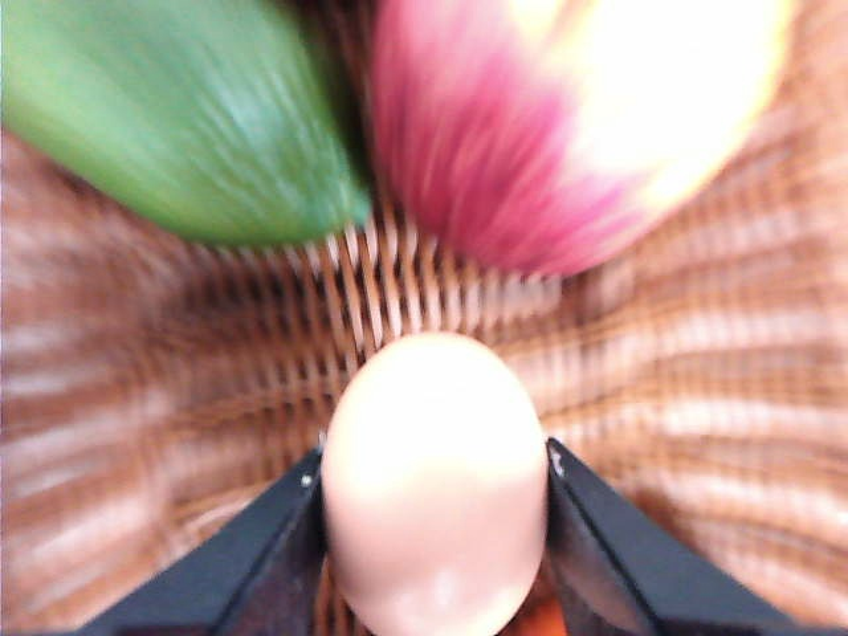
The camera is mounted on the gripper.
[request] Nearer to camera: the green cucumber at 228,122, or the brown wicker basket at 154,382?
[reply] The green cucumber.
